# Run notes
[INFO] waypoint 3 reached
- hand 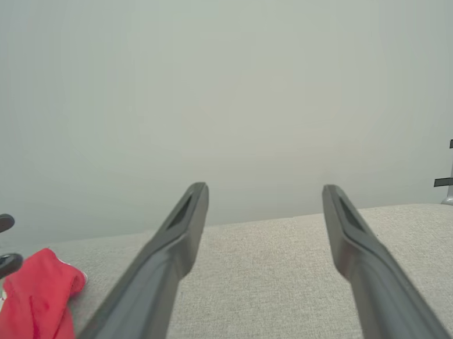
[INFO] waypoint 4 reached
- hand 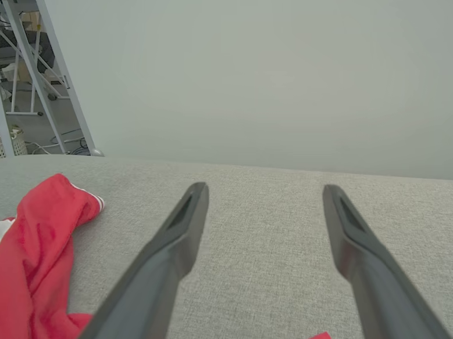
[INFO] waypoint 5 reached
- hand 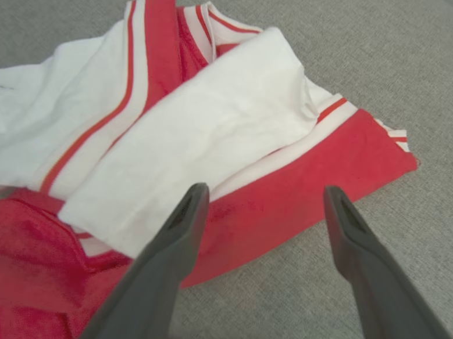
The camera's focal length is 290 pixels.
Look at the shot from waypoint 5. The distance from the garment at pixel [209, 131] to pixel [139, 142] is 3 centimeters.
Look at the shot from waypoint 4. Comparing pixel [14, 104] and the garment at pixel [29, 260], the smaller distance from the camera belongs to the garment at pixel [29, 260].
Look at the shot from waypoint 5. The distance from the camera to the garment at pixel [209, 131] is 13 centimeters.
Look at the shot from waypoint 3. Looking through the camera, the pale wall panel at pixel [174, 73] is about 58 centimeters away.
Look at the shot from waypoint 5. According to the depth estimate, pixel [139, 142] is 13 centimeters from the camera.
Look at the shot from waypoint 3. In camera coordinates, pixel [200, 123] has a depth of 61 centimeters.
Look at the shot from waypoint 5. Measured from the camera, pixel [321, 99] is 16 centimeters away.
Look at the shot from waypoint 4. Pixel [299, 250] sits 27 centimeters from the camera.
